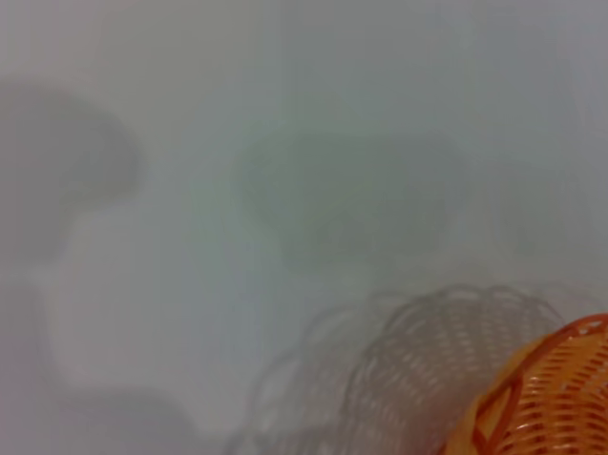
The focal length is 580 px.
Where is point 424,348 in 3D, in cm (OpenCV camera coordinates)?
(4.8, 4.8, 23.3)

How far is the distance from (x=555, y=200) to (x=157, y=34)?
0.217m

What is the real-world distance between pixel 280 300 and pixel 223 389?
35 mm

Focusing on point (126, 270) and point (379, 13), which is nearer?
point (126, 270)

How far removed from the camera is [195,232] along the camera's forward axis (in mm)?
186

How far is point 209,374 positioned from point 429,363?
97mm

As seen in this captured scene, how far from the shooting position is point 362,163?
0.234 m

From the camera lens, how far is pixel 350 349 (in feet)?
0.694

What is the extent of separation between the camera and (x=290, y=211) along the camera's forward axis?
209 millimetres

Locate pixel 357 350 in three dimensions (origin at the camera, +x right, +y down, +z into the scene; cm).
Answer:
(2.0, 4.5, 21.3)

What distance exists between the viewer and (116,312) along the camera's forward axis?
16.6cm

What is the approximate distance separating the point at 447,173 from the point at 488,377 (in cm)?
9.1

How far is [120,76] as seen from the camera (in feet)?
0.598

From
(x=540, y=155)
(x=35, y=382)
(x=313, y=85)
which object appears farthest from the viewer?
(x=540, y=155)

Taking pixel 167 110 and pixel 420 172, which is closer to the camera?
pixel 167 110

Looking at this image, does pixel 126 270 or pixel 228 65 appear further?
pixel 228 65

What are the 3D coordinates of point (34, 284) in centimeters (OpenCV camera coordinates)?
(-7.2, 1.5, 15.5)

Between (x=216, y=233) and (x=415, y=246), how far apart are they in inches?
3.59

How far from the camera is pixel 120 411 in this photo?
0.161 meters

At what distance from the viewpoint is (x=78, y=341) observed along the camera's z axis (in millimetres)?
159

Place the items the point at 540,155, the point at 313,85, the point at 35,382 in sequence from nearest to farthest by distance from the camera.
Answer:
1. the point at 35,382
2. the point at 313,85
3. the point at 540,155

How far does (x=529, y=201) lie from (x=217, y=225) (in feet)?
0.573

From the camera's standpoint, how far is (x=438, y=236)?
0.251 meters
